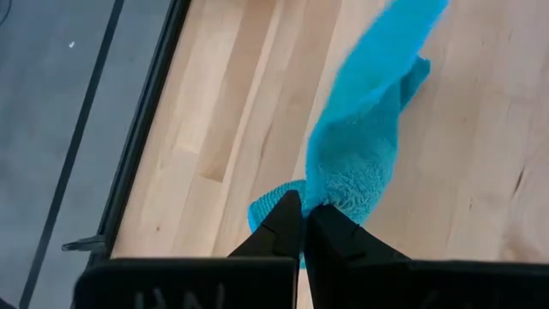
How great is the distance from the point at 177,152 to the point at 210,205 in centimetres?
9.6

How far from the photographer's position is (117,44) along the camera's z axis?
1624 millimetres

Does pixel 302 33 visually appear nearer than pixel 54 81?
Yes

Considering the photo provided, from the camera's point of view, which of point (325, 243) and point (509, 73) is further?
point (509, 73)

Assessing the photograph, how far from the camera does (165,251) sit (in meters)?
0.40

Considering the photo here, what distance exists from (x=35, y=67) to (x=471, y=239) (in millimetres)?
2436

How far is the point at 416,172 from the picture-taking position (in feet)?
1.05

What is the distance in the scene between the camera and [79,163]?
1.59 metres

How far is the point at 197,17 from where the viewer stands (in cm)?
43.2

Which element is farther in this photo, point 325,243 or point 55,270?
point 55,270

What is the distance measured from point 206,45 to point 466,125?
0.37 metres

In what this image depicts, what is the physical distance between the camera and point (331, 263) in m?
0.07

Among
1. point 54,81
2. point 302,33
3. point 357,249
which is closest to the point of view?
point 357,249

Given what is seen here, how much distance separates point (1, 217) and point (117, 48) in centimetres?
128.9

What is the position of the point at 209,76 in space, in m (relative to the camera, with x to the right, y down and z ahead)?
(-0.100, -0.119, 0.413)

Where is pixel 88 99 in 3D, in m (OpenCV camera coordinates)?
(-1.116, -0.338, 1.633)

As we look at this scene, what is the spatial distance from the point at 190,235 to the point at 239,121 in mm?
174

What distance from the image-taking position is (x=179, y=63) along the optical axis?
1.412ft

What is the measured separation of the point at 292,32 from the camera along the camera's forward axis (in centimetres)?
38.5

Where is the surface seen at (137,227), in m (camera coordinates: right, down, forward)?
(-0.209, 0.105, 0.414)

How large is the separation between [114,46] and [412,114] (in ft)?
5.97

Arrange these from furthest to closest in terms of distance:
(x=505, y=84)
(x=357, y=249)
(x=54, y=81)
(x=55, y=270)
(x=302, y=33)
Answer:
(x=54, y=81) → (x=55, y=270) → (x=302, y=33) → (x=505, y=84) → (x=357, y=249)

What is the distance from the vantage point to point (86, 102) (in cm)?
163.8
